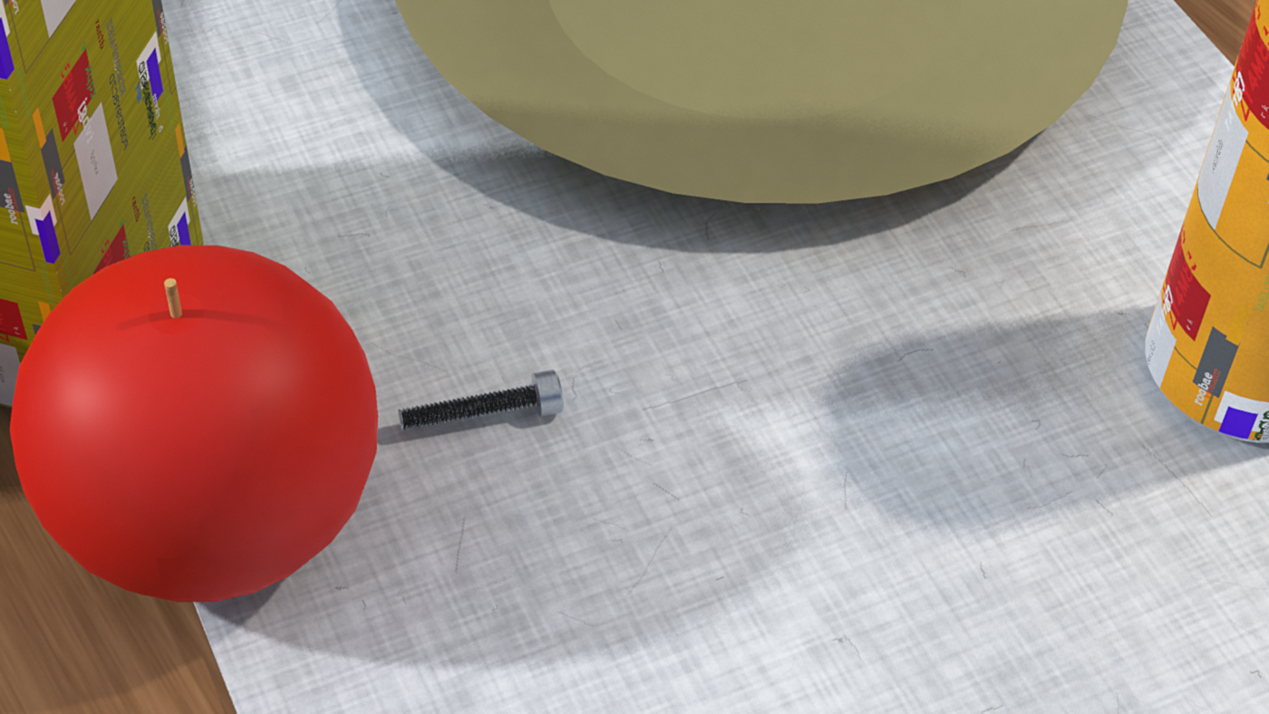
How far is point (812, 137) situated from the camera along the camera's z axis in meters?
0.613

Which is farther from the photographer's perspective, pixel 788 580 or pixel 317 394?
pixel 788 580

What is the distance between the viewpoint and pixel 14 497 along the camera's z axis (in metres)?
0.539

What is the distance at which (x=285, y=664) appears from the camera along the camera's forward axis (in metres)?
0.507

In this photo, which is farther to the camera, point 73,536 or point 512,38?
point 512,38

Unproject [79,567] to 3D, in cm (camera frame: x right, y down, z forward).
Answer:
(-13.4, 5.1, 52.6)

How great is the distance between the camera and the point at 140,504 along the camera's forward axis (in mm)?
466

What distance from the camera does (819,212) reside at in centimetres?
60.7

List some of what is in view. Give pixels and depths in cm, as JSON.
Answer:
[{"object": "bolt", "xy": [490, 402], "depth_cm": 55.0}]

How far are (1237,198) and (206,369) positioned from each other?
0.238 m

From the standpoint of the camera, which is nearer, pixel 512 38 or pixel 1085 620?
pixel 1085 620

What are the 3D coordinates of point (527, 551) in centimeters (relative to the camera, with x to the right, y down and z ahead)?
(-2.6, 4.7, 53.0)

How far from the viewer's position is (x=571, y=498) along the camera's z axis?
1.773 ft

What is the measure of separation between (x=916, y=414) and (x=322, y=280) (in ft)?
0.533

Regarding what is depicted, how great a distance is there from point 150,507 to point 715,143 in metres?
0.211

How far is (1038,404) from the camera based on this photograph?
1.854 ft

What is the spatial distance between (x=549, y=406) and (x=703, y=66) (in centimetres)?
13.8

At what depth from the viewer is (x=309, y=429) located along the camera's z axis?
475mm
